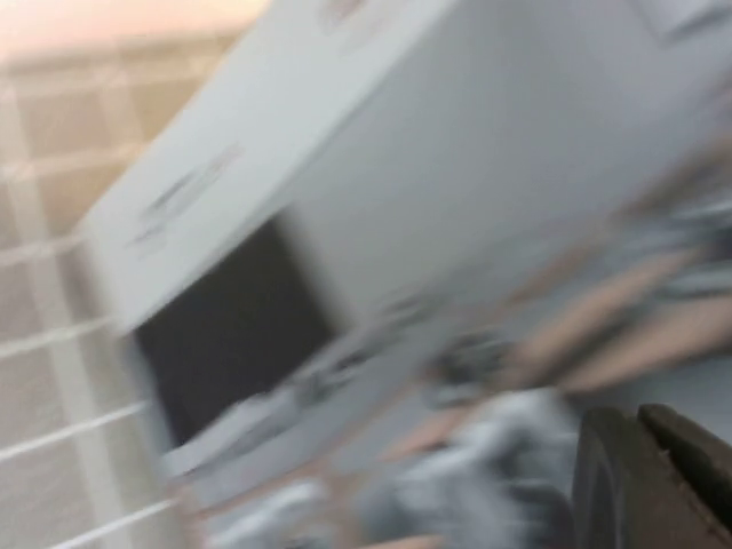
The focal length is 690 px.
At what distance from the camera does point (85,498) appear?
302 mm
how far away is point (50,228) from the camera in this shot
354 mm
farther from camera: point (692,431) than point (150,432)? Reply YES or NO.
NO
What distance is point (88,174) from the camera at?
376 mm
Which one is less deep in the scene, point (653,359) or point (46,328)?
Point (653,359)
